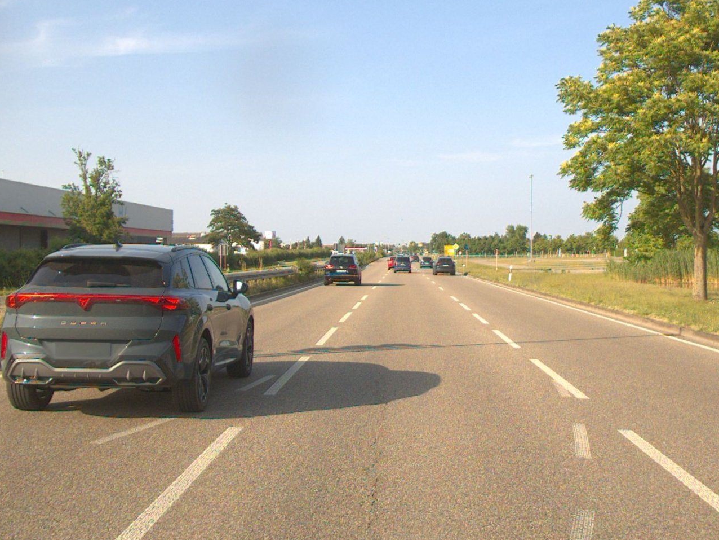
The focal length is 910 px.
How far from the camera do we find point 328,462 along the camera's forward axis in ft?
22.4

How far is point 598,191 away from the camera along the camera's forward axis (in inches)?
1344

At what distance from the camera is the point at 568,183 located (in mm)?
36936

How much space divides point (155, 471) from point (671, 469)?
3.76 metres

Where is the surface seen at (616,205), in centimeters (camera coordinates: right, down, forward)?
(1107, -267, 3859)

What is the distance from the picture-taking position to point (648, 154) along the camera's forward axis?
102ft

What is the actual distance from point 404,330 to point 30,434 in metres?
12.3

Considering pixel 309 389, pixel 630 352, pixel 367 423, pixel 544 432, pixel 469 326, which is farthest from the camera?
pixel 469 326

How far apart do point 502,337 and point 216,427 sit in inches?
411

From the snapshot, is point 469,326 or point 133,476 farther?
point 469,326

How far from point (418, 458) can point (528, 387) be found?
4.20m

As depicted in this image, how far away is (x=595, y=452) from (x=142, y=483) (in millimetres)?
3500

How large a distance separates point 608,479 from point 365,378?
559 centimetres

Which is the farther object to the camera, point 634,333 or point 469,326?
point 469,326

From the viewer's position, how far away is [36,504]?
582cm

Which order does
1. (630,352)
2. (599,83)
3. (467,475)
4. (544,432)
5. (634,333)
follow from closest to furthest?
(467,475) < (544,432) < (630,352) < (634,333) < (599,83)

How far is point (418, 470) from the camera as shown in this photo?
6.68 metres

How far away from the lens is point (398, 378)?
11629 millimetres

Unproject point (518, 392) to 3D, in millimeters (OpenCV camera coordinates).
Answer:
(1865, 1364, 10579)

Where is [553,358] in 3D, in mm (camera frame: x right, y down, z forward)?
(3070, 1335, 14275)

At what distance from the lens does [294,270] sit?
50.3 metres

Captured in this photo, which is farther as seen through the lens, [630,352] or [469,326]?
[469,326]

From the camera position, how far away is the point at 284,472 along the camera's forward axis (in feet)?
21.9
